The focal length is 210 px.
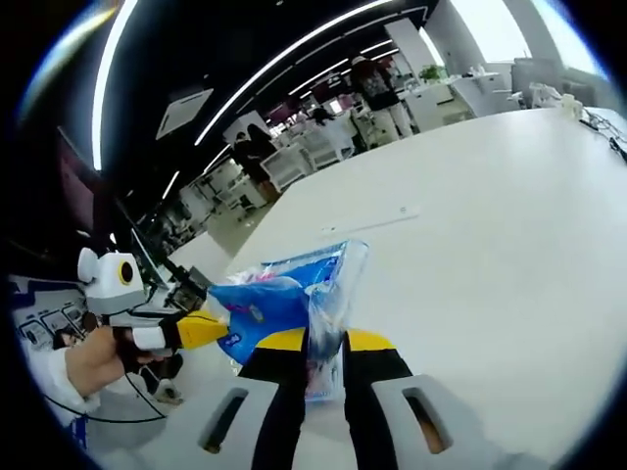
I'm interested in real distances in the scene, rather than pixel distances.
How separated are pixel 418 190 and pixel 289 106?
337.5 cm

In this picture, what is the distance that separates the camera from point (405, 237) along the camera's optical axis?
39.3cm

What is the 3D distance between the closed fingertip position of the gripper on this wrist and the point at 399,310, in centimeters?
19.5

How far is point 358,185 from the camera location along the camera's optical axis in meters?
0.70

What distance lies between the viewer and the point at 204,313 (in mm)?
177

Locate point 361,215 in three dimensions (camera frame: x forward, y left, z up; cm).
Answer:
(53.9, -10.1, 6.1)

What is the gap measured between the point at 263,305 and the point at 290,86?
5771 millimetres

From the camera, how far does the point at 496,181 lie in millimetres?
337

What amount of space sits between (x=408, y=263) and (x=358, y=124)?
3.12m

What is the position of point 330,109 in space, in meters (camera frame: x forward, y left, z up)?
(2.923, -0.115, 2.132)

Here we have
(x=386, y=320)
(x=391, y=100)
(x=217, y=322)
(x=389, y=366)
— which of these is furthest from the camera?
(x=391, y=100)

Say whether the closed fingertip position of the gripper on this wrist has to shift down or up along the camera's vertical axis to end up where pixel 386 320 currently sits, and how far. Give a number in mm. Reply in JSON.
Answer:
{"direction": "down", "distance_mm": 68}

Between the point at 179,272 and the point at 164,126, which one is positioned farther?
the point at 164,126

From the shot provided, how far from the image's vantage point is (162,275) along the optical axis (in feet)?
1.74

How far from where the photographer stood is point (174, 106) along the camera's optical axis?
1.90m

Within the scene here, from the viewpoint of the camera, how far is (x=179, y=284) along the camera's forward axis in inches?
25.68

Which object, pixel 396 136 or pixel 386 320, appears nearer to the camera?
pixel 386 320

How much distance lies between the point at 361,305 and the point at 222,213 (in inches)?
213.72

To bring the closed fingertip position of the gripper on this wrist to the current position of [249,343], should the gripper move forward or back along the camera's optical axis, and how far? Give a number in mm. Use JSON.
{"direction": "forward", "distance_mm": 26}

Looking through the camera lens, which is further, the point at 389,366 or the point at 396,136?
the point at 396,136

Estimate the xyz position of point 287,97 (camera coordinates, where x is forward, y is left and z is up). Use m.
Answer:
(2.968, 0.631, 2.476)

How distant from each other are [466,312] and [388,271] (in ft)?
0.54

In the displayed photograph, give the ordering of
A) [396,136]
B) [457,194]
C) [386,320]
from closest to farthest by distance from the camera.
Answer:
1. [386,320]
2. [457,194]
3. [396,136]

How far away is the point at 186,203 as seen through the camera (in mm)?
4919

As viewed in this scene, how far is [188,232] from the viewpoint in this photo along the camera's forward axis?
4.97 metres

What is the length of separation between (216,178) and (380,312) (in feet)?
19.10

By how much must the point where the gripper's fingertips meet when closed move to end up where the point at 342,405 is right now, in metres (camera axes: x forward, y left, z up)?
(0.083, -0.014, -0.169)
